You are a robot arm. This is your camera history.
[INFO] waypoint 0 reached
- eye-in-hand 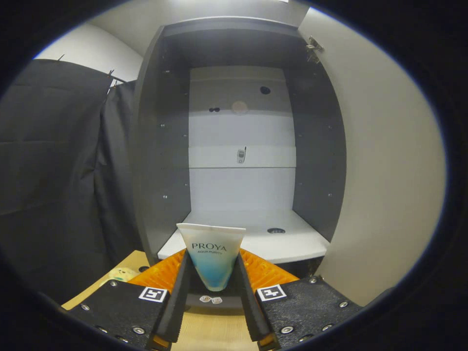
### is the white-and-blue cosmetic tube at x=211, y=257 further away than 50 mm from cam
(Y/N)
Y

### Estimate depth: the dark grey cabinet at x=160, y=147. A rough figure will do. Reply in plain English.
The dark grey cabinet at x=160, y=147 sits 286 mm from the camera.

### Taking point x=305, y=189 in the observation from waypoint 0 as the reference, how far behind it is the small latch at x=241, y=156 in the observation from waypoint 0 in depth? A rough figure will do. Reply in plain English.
Relative to the camera, the small latch at x=241, y=156 in the observation from waypoint 0 is deeper than point x=305, y=189 in the observation from waypoint 0 by 71 mm.

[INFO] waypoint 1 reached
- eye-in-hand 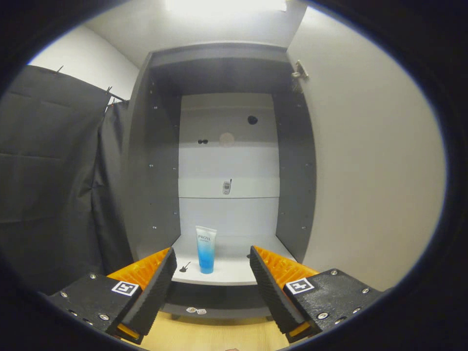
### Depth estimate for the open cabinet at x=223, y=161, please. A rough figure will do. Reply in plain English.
The estimated depth of the open cabinet at x=223, y=161 from the camera is 540 mm.

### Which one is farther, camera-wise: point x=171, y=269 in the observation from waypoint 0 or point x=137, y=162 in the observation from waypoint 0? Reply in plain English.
Given point x=171, y=269 in the observation from waypoint 0 and point x=137, y=162 in the observation from waypoint 0, the farther one from the lens is point x=137, y=162 in the observation from waypoint 0.

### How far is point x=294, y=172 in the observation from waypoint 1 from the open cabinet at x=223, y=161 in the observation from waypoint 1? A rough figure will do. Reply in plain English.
The straight-line distance between point x=294, y=172 in the observation from waypoint 1 and the open cabinet at x=223, y=161 in the observation from waypoint 1 is 243 mm.

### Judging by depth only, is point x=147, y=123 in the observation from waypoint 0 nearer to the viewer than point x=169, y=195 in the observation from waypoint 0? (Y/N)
Y

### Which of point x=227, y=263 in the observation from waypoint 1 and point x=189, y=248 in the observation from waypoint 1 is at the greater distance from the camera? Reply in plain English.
Comparing point x=189, y=248 in the observation from waypoint 1 and point x=227, y=263 in the observation from waypoint 1, the more distant object is point x=189, y=248 in the observation from waypoint 1.

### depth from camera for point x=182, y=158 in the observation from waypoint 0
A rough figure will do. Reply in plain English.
The depth of point x=182, y=158 in the observation from waypoint 0 is 422 mm.

